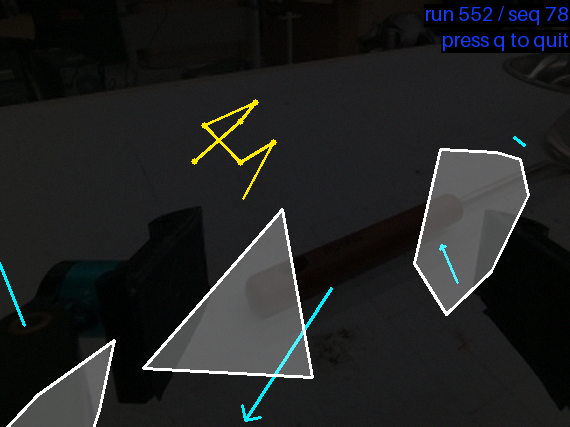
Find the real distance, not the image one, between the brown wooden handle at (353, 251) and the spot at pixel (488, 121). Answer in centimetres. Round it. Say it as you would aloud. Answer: Twenty-four centimetres.
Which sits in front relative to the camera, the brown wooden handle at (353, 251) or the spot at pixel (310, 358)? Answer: The spot at pixel (310, 358).
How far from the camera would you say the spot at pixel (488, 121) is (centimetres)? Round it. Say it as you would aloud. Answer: Thirty-four centimetres.
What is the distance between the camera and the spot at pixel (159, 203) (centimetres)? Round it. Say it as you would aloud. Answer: Twenty-three centimetres.
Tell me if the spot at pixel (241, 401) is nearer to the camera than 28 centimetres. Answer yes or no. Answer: Yes.
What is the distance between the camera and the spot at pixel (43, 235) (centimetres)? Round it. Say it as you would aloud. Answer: Twenty centimetres.
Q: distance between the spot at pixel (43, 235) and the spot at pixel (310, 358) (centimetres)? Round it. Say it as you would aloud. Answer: Fifteen centimetres.
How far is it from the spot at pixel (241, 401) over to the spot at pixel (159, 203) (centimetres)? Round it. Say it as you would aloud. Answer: Thirteen centimetres.
